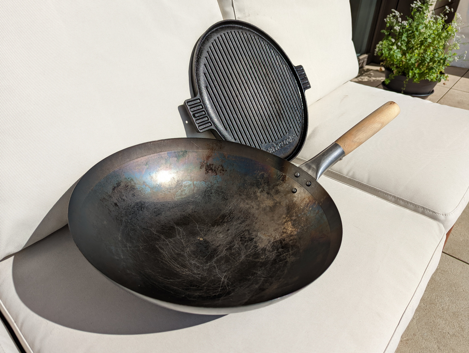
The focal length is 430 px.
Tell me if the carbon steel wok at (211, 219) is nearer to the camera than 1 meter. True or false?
true

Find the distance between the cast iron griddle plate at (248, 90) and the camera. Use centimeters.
78.4 centimeters

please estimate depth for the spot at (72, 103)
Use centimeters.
57.8 centimeters

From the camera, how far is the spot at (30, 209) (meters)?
0.556 meters

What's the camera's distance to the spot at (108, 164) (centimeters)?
57.8 centimeters

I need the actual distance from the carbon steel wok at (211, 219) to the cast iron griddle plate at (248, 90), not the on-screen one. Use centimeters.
28.9 centimeters

